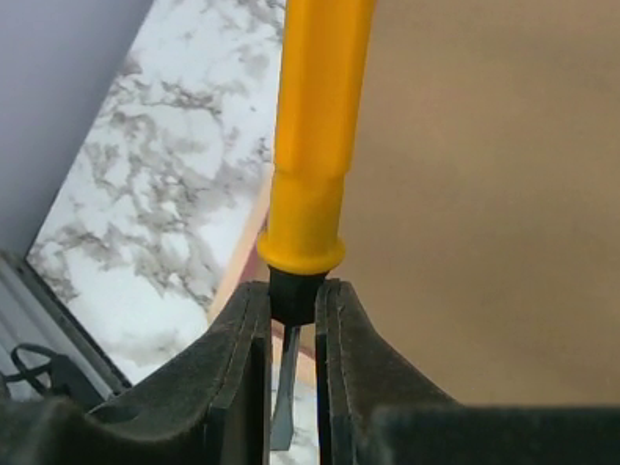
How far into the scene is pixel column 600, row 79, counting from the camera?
32.4 centimeters or so.
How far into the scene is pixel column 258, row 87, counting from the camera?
49.5 centimeters or so.
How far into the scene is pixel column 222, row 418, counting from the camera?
7.1 centimeters or so.
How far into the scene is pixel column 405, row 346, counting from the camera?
35.5 centimeters or so.
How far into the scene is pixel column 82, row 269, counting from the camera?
58.2 centimeters or so.
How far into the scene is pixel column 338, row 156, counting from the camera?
11.9 centimeters or so.
